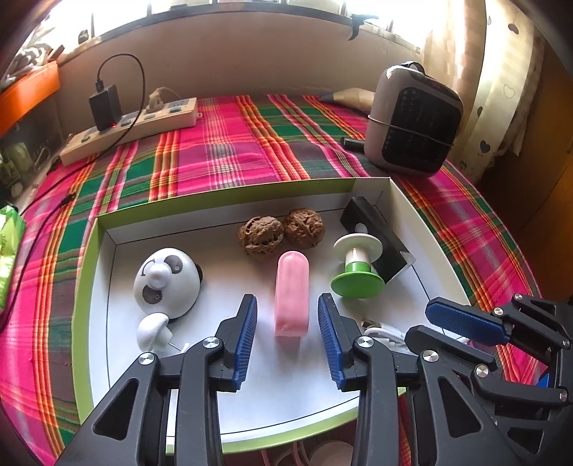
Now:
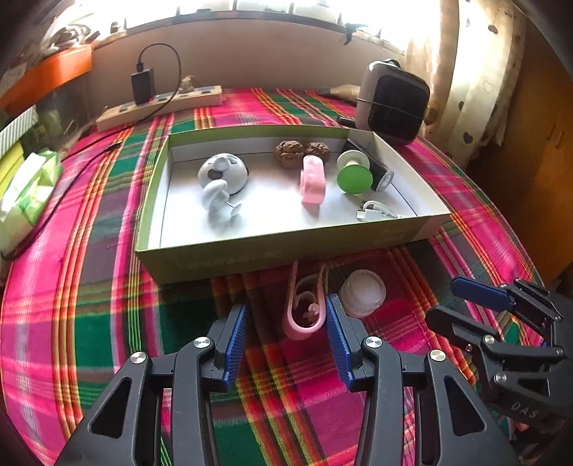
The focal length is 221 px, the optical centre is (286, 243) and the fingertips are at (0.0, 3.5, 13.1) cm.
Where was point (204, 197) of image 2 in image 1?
[140, 344]
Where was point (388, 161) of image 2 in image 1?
[407, 227]
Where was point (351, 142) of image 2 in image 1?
[356, 202]
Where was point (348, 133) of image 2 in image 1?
[354, 184]
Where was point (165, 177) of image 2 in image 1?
[102, 279]
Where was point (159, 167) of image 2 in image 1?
[88, 269]
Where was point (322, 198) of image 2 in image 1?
[305, 332]
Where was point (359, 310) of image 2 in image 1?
out of view
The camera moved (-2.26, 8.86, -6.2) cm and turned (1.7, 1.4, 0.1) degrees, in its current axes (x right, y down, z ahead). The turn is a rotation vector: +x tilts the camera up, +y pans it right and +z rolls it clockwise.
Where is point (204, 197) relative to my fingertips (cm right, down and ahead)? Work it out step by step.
Same point in image 1: (140, 344)
Lens distortion: too large to triangulate
Depth ≈ 14.8 cm
Right of the camera ≈ -5.8 cm
Down from the camera ≈ -3.3 cm
From the fingertips = (right, down, depth) − fingertips = (-5.8, -3.3, 14.8) − (0.0, 3.5, 13.1) = (-5.8, -6.8, 1.7) cm
Between the fingers? no
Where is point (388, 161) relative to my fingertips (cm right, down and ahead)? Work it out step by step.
Same point in image 1: (407, 227)
Lens distortion: too large to triangulate
Depth ≈ 22.6 cm
Right of the camera ≈ 12.0 cm
Down from the camera ≈ -9.6 cm
From the fingertips = (right, down, depth) − fingertips = (12.0, -9.6, 22.6) − (0.0, 3.5, 13.1) = (12.0, -13.1, 9.5) cm
Between the fingers? no
